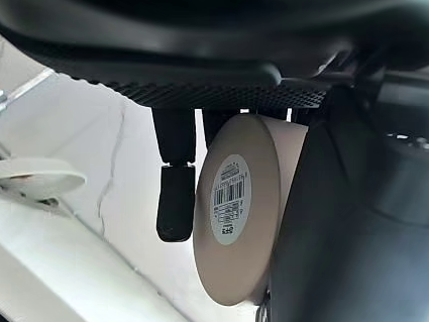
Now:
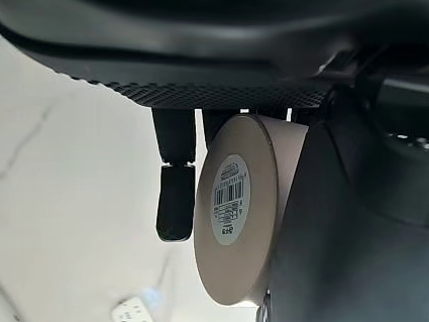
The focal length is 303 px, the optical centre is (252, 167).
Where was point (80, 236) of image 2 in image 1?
hidden
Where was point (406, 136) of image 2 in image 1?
on the gripper
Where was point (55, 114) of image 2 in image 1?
[131, 120]
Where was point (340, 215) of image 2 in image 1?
on the gripper
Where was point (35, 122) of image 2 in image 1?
[119, 132]
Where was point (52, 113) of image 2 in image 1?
[129, 119]
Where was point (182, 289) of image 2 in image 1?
hidden
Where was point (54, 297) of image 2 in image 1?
[178, 271]
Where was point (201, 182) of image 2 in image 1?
on the gripper
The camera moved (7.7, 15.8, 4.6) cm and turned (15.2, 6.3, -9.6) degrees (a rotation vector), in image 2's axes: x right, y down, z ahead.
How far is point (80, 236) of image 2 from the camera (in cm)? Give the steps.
Match in image 1: hidden, so can't triangulate
Depth: about 68.7 cm
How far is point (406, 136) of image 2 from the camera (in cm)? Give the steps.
Match in image 1: it moves with the camera, so can't triangulate
Depth: about 5.8 cm
